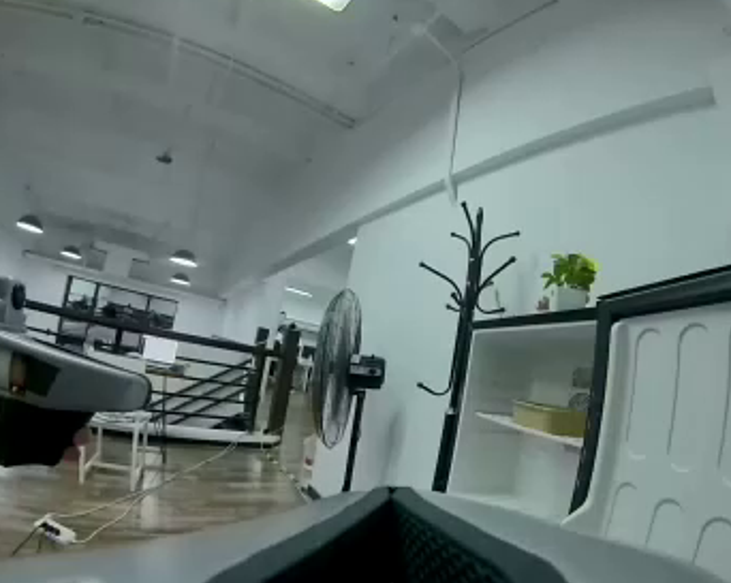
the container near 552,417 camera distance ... 0.50 meters
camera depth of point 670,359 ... 0.26 meters
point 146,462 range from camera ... 2.04 meters
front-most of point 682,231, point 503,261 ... Point 682,231
